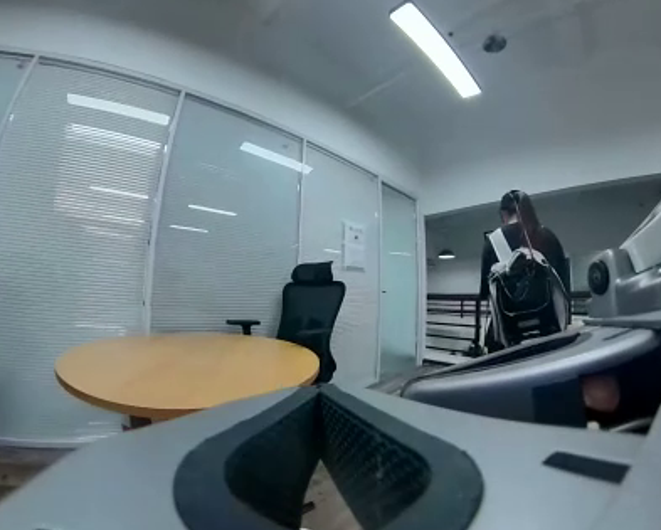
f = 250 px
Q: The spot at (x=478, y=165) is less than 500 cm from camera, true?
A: yes
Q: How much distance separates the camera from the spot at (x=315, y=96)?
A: ~228 cm
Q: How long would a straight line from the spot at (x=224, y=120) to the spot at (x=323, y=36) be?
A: ~155 cm
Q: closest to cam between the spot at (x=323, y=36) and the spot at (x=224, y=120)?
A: the spot at (x=224, y=120)
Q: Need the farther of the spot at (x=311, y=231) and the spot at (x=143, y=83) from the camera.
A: the spot at (x=311, y=231)
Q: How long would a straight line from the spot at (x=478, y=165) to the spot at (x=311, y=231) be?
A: ~242 cm
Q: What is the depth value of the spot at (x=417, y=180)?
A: ~347 cm
